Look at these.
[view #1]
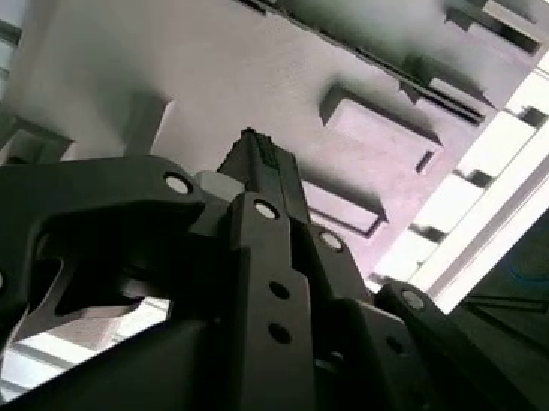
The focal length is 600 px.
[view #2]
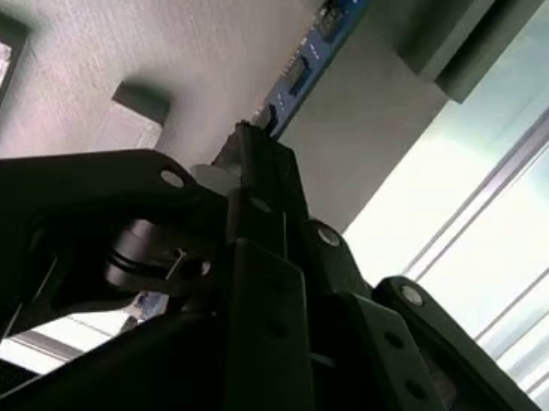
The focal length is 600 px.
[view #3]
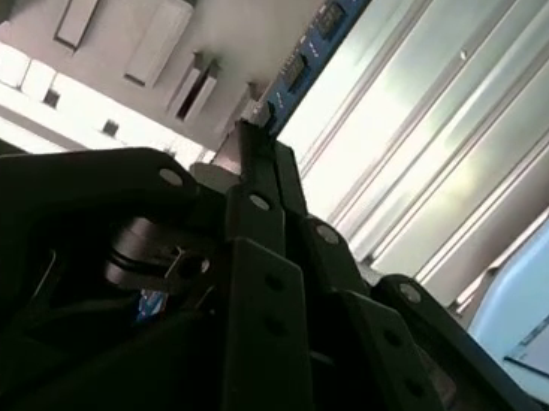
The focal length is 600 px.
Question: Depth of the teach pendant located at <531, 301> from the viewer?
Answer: 395 mm

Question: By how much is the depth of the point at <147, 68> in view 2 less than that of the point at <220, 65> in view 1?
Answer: 100 mm

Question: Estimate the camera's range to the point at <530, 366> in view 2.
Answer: 254 mm

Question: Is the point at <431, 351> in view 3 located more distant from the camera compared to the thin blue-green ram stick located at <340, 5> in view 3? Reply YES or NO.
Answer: NO

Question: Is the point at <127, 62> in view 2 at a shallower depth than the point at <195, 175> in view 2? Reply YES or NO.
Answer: NO

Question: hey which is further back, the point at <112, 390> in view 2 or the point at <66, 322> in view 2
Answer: the point at <66, 322> in view 2

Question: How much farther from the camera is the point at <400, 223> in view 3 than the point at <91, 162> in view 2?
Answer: 302 mm

